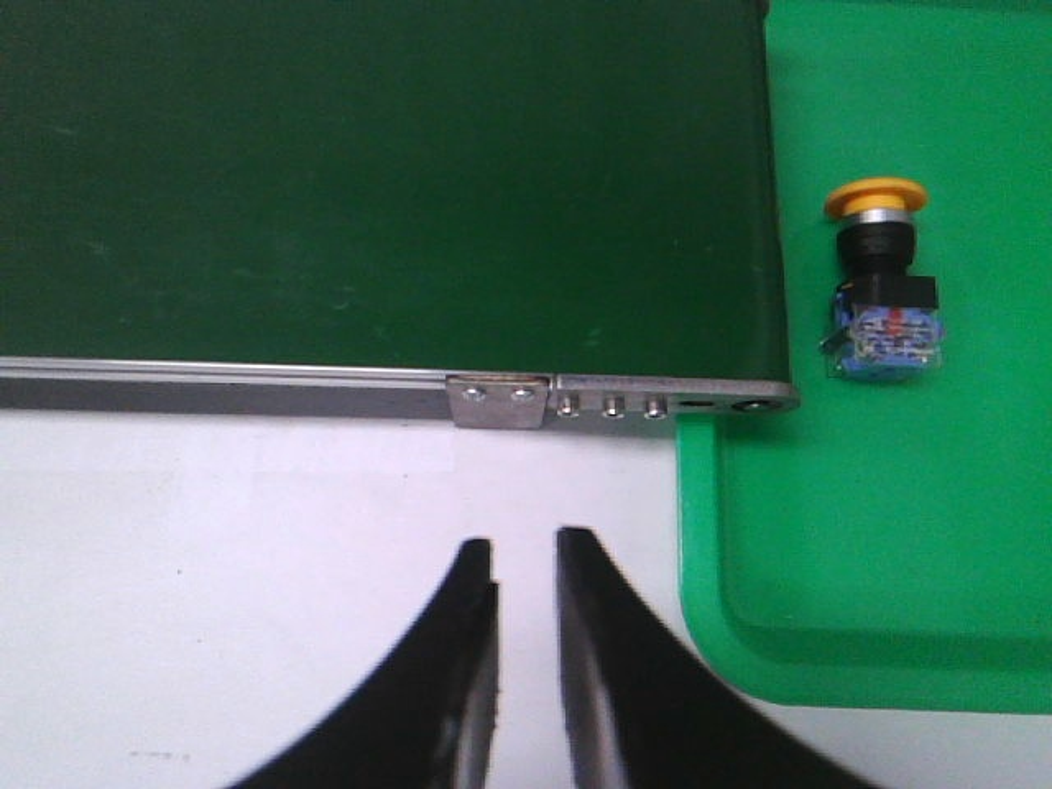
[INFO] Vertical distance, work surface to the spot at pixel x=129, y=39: 7.1 cm
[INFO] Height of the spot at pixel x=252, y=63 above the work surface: 7.0 cm
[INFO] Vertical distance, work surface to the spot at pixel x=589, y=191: 6.6 cm
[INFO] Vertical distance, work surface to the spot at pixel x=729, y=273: 6.6 cm
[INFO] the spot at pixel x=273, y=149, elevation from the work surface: 6.9 cm
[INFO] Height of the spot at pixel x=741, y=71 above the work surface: 6.6 cm
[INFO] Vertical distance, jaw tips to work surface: 19.0 cm
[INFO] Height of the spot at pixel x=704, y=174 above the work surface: 6.6 cm
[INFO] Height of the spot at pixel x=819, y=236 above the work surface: 0.0 cm
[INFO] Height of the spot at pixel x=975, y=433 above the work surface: 0.0 cm
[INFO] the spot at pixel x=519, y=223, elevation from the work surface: 6.6 cm
